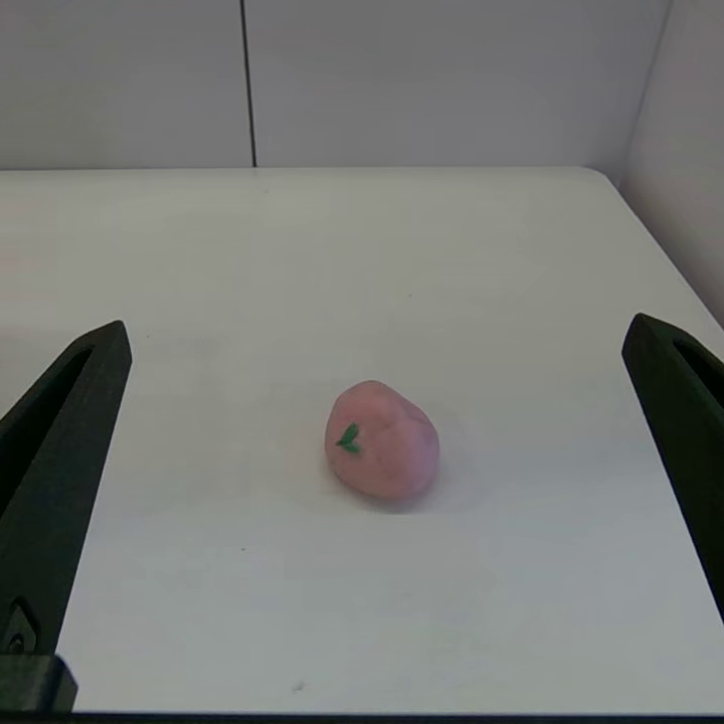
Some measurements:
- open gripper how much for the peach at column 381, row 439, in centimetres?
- 6.5 centimetres
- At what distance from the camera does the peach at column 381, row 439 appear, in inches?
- 13.1 inches
